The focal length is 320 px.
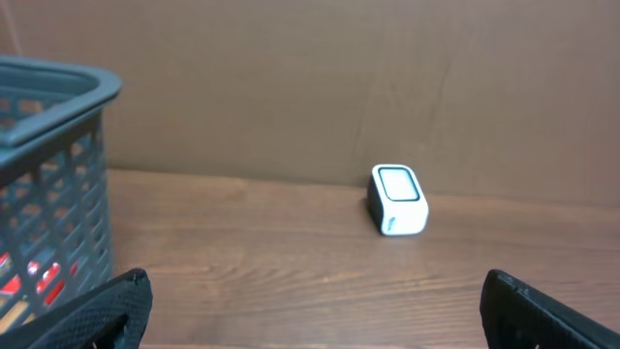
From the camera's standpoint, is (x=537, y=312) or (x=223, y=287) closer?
(x=537, y=312)

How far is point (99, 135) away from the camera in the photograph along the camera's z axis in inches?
11.65

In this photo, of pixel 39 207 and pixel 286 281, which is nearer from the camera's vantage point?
pixel 39 207

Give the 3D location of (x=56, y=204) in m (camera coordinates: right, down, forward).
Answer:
(-0.210, 0.024, 0.257)

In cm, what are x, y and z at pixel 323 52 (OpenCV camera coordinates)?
(2.2, -22.7, 58.3)

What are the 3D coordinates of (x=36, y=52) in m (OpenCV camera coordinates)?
(-0.497, -0.221, 0.564)

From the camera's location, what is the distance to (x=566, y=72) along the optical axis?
62.2 cm

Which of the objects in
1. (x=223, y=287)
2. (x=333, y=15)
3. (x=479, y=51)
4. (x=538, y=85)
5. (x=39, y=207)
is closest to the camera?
(x=39, y=207)

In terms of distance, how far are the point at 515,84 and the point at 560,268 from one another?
14.25 inches

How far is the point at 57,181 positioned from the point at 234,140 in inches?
16.52

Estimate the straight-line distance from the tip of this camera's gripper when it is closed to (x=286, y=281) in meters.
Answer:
0.401

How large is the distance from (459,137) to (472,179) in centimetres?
12.6

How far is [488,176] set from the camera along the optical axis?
743 millimetres

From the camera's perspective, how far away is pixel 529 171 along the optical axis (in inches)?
29.14

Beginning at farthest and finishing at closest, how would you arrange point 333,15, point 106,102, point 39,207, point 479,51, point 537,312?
1. point 479,51
2. point 333,15
3. point 106,102
4. point 39,207
5. point 537,312

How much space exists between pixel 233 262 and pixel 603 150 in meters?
0.849

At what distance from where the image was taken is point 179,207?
0.587 meters

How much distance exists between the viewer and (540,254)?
602 mm

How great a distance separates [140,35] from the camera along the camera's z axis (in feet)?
1.825

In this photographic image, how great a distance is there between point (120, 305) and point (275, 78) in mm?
568

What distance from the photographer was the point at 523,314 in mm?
72

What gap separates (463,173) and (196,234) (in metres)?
0.597

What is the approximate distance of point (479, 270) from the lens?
1.786 ft

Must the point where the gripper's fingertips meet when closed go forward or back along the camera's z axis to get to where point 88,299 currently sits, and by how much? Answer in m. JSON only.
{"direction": "back", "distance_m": 0.022}

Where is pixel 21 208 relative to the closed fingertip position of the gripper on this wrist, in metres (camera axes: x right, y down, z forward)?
(-0.204, -0.010, 0.125)

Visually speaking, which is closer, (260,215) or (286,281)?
(286,281)

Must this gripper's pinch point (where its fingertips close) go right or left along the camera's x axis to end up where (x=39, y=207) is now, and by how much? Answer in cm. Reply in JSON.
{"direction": "left", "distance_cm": 21.7}
